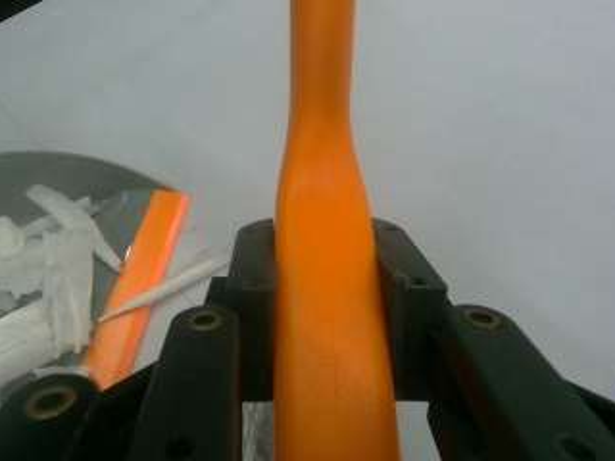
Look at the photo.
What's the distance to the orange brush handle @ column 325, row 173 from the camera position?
10.3 cm, roughly.
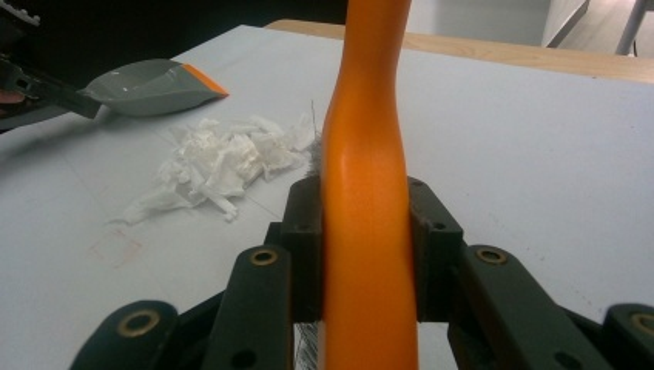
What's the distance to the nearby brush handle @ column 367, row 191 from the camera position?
8.3 cm, roughly.
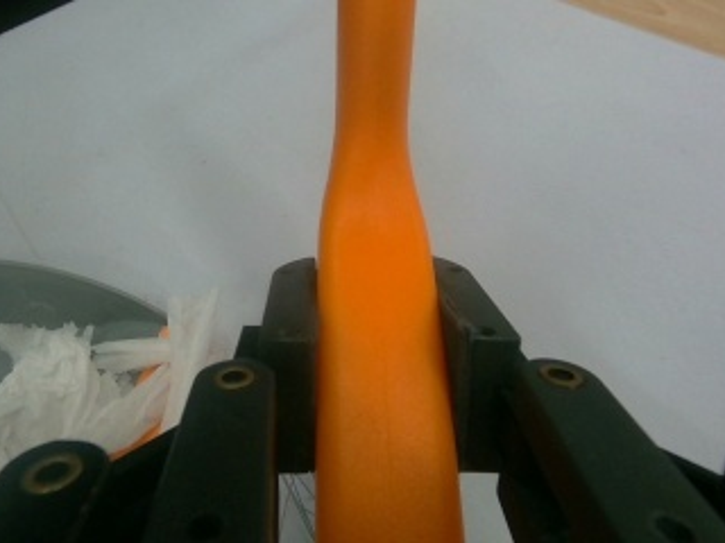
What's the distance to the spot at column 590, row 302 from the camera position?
17.8 cm, roughly.
